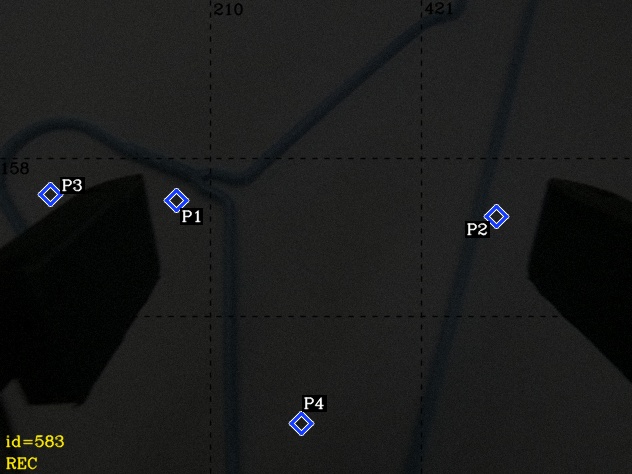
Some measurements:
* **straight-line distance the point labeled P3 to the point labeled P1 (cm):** 5.1
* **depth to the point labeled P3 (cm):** 17.3
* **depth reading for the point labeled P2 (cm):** 18.0
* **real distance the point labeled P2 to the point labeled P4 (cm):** 11.5
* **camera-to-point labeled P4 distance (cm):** 14.9
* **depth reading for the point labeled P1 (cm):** 17.5
